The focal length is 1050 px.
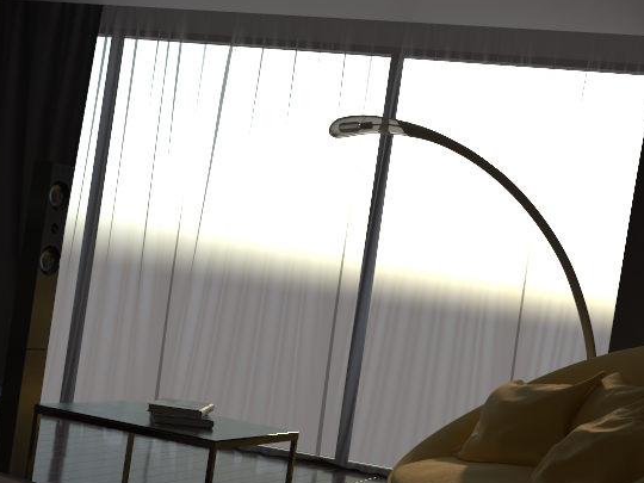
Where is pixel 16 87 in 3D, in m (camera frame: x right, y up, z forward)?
(-1.90, 0.96, 6.92)

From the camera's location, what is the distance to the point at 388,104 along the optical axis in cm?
622

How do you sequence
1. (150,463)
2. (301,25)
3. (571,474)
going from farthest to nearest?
1. (301,25)
2. (150,463)
3. (571,474)

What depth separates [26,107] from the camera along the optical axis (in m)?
6.98

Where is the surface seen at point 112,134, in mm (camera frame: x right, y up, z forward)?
(-1302, 669, 6862)

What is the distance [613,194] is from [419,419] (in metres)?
1.68

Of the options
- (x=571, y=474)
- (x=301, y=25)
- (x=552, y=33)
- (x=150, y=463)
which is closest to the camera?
(x=571, y=474)

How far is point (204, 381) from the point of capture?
6483mm

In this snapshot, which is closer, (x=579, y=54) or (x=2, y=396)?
(x=2, y=396)

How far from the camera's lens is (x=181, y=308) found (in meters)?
6.59

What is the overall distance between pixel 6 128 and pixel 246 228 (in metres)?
1.69

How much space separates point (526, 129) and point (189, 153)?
211 cm

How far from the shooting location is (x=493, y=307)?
230 inches

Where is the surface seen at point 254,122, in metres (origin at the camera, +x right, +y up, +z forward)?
(-0.39, 0.71, 6.46)

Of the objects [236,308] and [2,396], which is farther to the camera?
[236,308]

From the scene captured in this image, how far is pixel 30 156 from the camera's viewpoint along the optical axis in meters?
6.83

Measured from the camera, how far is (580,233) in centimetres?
568

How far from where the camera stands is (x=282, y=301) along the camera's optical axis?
6352 millimetres

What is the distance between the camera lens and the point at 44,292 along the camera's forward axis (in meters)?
3.37

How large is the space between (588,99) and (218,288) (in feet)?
8.15

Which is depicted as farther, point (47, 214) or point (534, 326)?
point (534, 326)

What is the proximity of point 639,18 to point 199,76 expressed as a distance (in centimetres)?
286

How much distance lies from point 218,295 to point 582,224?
2.26 metres
